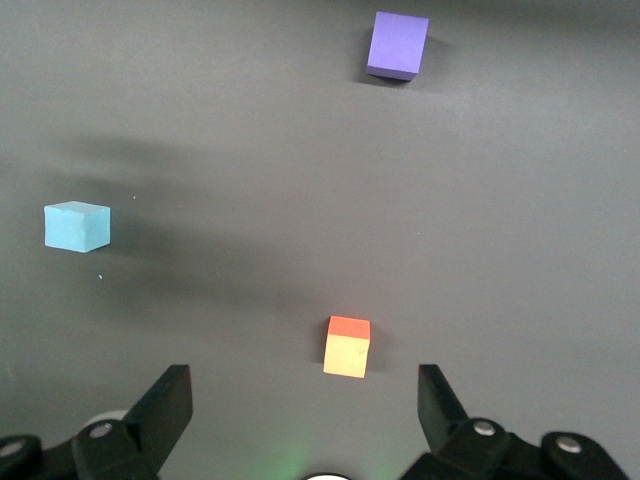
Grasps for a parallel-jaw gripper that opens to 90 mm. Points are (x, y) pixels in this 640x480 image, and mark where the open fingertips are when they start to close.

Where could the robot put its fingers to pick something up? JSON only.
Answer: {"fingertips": [[320, 341], [373, 349]]}

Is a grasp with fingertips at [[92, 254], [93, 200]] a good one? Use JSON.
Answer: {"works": true}

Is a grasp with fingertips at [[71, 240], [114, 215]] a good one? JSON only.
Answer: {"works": false, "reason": "finger_hits_object"}

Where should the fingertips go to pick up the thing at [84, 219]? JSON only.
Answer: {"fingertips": [[78, 196], [85, 253]]}

